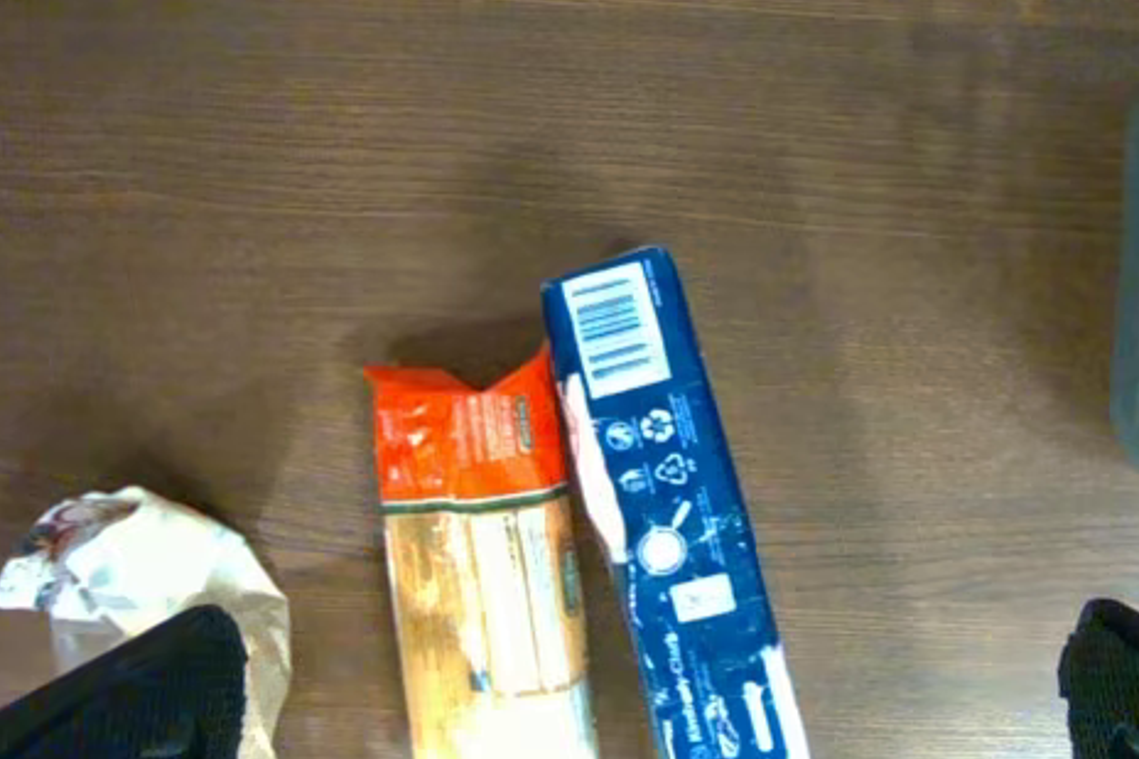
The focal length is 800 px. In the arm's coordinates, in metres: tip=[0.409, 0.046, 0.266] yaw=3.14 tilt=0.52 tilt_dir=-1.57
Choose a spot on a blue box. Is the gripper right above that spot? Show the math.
Blue box: pixel (654, 463)
Going straight down, the gripper lands at: (675, 493)
Offset right in the image ≈ -0.008 m
Offset up in the image ≈ 0.011 m
Image right, in the arm's axes = (cos(yaw), sin(yaw)) = (cos(3.14), sin(3.14)) = (-1.000, 0.002)
Image up, in the arm's axes = (-sin(yaw), cos(yaw)) = (-0.002, -1.000)
Move = offset right * image right + offset up * image up = -0.008 * (-1.000, 0.002) + 0.011 * (-0.002, -1.000) = (0.008, -0.011) m
Goal = tip + move = (0.409, 0.046) + (0.008, -0.011) = (0.417, 0.035) m
Distance to move = sqrt(0.008^2 + (-0.011)^2) = 0.014 m
Lined up (within 0.02 m)? 0.014 < 0.02, so yes
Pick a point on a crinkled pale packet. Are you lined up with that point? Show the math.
Crinkled pale packet: pixel (123, 561)
Going straight down, the gripper lands at: (675, 493)
Offset right in the image ≈ -0.217 m
Offset up in the image ≈ -0.031 m
Image right, in the arm's axes = (cos(yaw), sin(yaw)) = (cos(3.14), sin(3.14)) = (-1.000, 0.002)
Image up, in the arm's axes = (-sin(yaw), cos(yaw)) = (-0.002, -1.000)
Move = offset right * image right + offset up * image up = -0.217 * (-1.000, 0.002) + (-0.031) * (-0.002, -1.000) = (0.217, 0.031) m
Goal = tip + move = (0.409, 0.046) + (0.217, 0.031) = (0.626, 0.077) m
Distance to move = sqrt(0.217^2 + 0.031^2) = 0.219 m
Lined up (within 0.02 m)? 0.219 >= 0.02, so no
